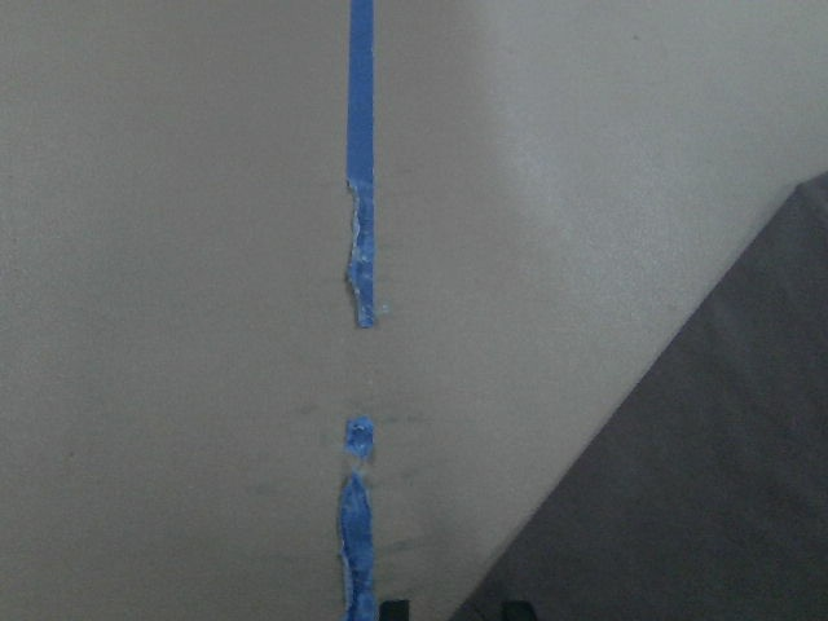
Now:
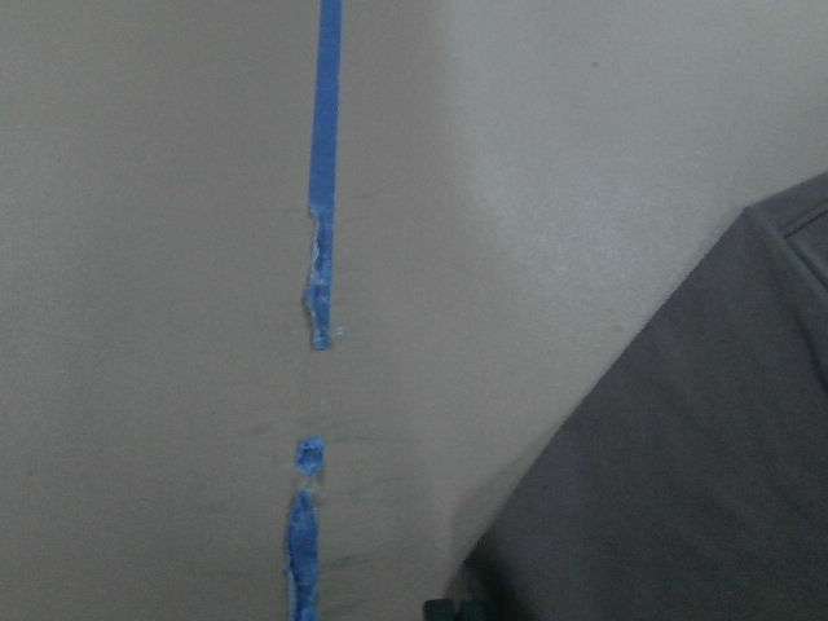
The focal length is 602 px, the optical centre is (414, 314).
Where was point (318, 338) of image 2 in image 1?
[363, 316]
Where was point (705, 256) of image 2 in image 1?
[759, 234]
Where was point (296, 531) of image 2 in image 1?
[349, 514]
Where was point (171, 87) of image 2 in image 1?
[203, 60]
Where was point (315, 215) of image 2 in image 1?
[354, 190]
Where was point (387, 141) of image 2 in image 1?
[427, 116]
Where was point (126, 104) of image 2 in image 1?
[157, 77]
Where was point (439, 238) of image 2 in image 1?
[484, 215]
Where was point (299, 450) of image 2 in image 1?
[348, 431]
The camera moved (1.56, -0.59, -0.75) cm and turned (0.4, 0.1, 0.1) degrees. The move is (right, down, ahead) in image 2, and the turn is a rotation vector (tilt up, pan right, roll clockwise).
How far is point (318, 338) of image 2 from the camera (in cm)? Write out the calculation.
Same point in image 1: (363, 316)
Lens distortion: small
Corrected for the turn = (363, 316) rotated by (-0.4, -0.1, -0.1) degrees = (362, 320)
Disparity in x = 362 - 318 = 44 px
Pixels from centre = 362 - 414 = -52 px
Depth = (focal length * move right - pixels from centre * move ahead) / disparity = (602 * 1.56 - (-52) * (-0.75)) / 44 = (939.12 - 39) / 44 = 900.12 / 44 = 20.5 cm
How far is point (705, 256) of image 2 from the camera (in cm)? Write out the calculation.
Same point in image 1: (759, 234)
Lens distortion: small
Corrected for the turn = (759, 234) rotated by (-0.4, -0.1, -0.1) degrees = (757, 238)
Disparity in x = 757 - 705 = 52 px
Pixels from centre = 757 - 414 = 343 px
Depth = (focal length * move right - pixels from centre * move ahead) / disparity = (602 * 1.56 - 343 * (-0.75)) / 52 = (939.12 - (-257.25)) / 52 = 1196.37 / 52 = 23.0 cm
